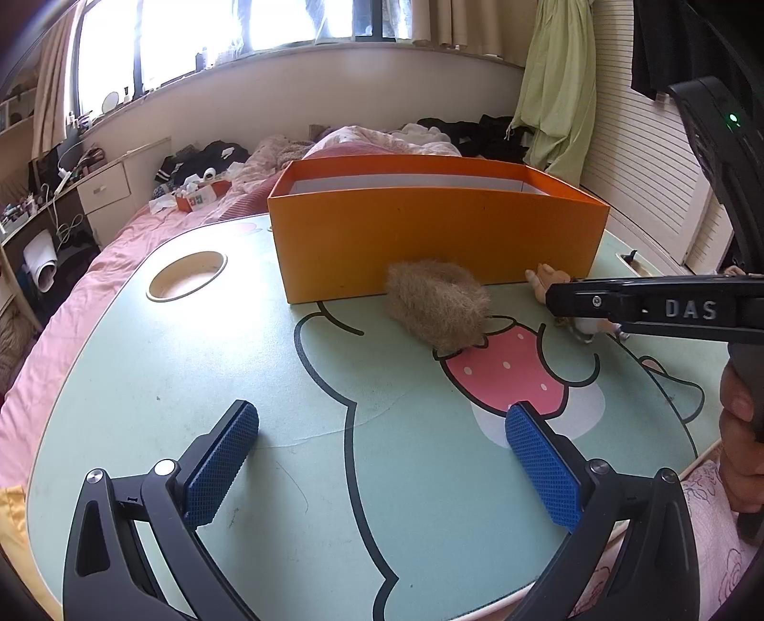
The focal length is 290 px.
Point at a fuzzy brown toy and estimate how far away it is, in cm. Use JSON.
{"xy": [441, 305], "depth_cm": 13.2}
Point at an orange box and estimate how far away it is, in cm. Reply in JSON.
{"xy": [351, 216], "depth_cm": 14.3}
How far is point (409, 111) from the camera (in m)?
1.12
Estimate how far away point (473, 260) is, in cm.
17.1
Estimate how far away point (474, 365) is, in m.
0.14
